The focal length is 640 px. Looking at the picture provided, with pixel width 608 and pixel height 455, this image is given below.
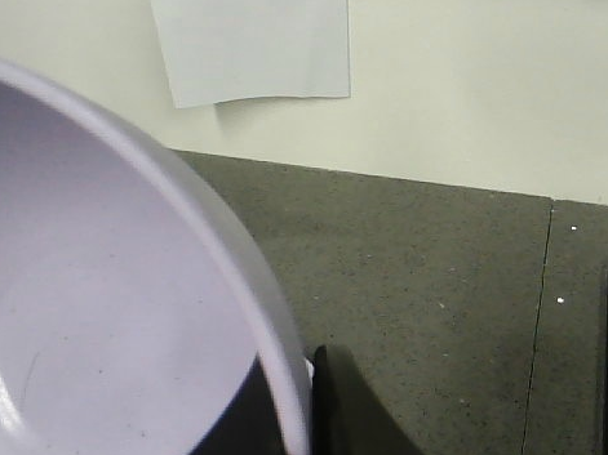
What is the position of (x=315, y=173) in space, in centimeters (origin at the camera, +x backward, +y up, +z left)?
(-81.9, 7.0, -1.4)

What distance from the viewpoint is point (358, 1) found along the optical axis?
25.85 inches

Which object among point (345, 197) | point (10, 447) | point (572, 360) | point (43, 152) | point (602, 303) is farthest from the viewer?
point (345, 197)

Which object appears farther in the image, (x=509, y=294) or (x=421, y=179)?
(x=421, y=179)

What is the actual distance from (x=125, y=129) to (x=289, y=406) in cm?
4.8

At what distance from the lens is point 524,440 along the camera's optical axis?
0.523m

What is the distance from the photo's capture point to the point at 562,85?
0.641m

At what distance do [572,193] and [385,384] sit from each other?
321mm

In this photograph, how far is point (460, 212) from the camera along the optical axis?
0.733 meters

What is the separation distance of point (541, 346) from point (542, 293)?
6.5 centimetres

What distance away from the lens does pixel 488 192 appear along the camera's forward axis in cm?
75.1

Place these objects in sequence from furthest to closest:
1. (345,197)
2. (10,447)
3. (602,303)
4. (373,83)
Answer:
(345,197)
(373,83)
(602,303)
(10,447)

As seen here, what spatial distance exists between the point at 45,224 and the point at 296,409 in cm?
8.5

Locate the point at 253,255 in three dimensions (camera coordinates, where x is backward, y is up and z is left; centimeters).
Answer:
(-10.6, -0.5, 0.8)

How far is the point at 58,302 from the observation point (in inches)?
6.08

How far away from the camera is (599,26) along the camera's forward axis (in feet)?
1.939

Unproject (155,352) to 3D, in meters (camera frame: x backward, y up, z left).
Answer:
(-0.150, -0.029, 0.035)

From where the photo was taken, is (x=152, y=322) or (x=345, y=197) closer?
(x=152, y=322)

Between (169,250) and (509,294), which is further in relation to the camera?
(509,294)

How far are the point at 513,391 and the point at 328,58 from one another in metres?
0.392

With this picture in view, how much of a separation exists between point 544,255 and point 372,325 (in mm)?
197

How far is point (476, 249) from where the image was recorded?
68.6cm

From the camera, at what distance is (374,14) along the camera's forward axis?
2.166ft
